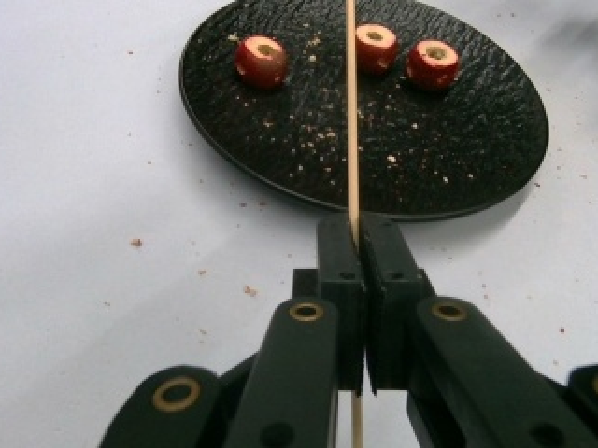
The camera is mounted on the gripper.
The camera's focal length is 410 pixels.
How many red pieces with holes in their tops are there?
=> There are three red pieces with holes in their tops.
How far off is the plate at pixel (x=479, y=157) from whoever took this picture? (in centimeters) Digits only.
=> 21.2
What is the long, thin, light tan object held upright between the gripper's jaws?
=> It is a thin stick that looks like a wooden skewer.
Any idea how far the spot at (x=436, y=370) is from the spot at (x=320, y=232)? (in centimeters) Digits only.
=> 4.5
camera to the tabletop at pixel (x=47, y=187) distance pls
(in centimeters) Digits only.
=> 19.2
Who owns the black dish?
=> The photo can't show that.
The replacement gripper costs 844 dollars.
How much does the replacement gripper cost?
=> 844 dollars.
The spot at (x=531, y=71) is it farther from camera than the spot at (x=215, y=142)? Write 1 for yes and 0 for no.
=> 1
